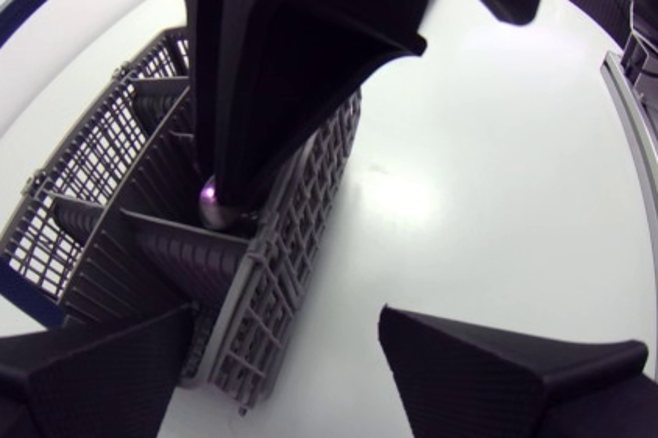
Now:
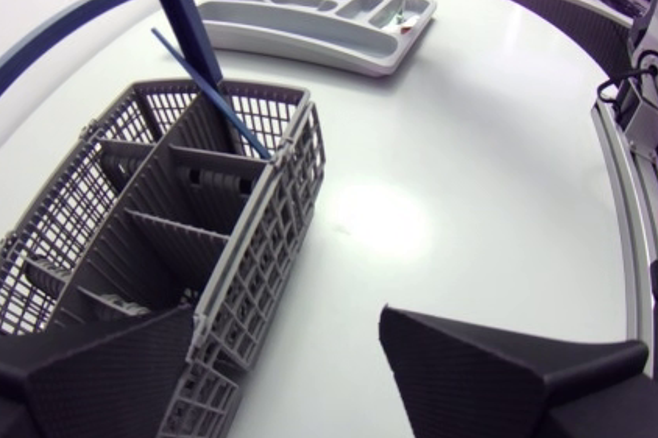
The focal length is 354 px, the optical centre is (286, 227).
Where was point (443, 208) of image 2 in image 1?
[472, 154]
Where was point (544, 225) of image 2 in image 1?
[567, 173]
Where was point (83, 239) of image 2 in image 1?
[114, 182]
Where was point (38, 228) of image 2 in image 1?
[69, 166]
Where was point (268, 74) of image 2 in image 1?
hidden
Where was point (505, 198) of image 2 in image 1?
[529, 148]
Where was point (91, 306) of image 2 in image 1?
[133, 234]
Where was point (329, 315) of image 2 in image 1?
[372, 254]
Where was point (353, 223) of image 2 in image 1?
[387, 167]
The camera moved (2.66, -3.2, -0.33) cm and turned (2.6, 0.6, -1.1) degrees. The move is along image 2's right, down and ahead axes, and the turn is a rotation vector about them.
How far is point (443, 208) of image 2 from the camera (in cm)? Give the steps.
In image 1: (472, 154)
Lens distortion: too large to triangulate
Estimated depth ≈ 28.7 cm
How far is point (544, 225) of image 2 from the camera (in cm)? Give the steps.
In image 1: (567, 173)
Lens distortion: too large to triangulate
Estimated depth ≈ 26.3 cm
